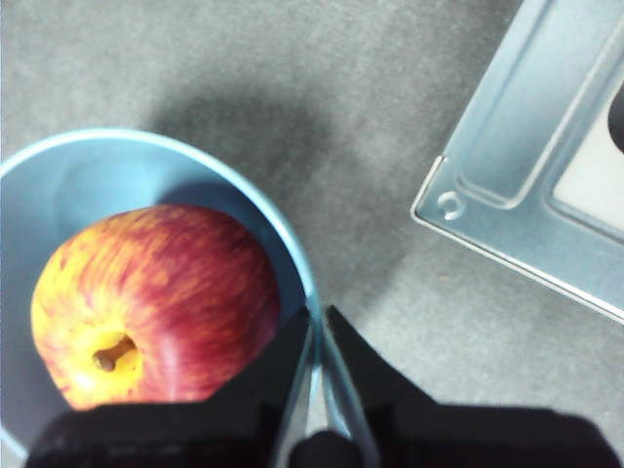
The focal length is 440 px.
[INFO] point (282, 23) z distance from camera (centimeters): 16.3
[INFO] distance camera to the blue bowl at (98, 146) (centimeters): 13.7
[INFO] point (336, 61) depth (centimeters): 16.2
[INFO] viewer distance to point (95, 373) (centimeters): 13.3
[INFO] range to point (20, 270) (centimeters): 15.2
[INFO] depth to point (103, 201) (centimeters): 16.1
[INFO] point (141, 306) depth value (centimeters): 12.1
